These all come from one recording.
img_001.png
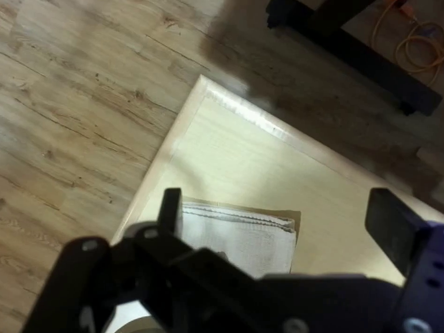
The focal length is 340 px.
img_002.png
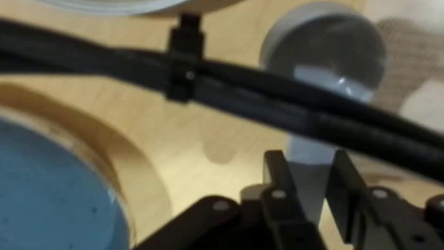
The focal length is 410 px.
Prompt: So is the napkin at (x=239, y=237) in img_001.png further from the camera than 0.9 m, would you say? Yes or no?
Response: no

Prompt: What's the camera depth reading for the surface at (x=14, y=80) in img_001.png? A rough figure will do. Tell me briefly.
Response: It's about 1.3 m away.

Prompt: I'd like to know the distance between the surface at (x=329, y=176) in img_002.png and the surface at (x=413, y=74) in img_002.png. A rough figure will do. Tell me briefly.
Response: That's roughly 0.1 m.

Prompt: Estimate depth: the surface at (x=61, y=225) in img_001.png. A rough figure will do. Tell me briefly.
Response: That's 1.4 m.

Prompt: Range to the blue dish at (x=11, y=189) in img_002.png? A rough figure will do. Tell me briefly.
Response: I'd estimate 0.3 m.

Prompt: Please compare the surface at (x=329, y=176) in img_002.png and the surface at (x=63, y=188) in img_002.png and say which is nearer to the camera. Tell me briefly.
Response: The surface at (x=329, y=176) in img_002.png sits closer.

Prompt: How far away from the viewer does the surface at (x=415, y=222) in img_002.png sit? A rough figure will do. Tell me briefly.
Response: Approximately 0.1 m.

